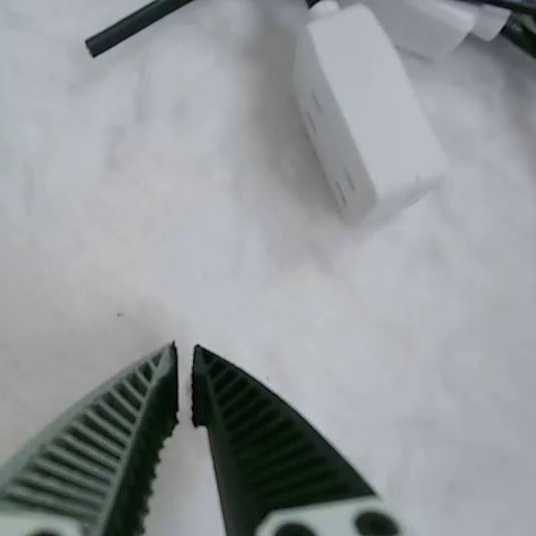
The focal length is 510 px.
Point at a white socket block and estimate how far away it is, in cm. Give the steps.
Position in the image: (370, 113)
Endpoints: (308, 130), (409, 84)
Apparent size = √((409 − 308)² + (130 − 84)²) = 111 px
Physical size ≈ 3.2 cm
Depth = focal length × physical size / apparent size = 510 × 3.2 / 111 = 14.7 cm
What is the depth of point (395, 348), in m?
0.153
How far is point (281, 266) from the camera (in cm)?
15.8
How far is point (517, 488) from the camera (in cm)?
14.9
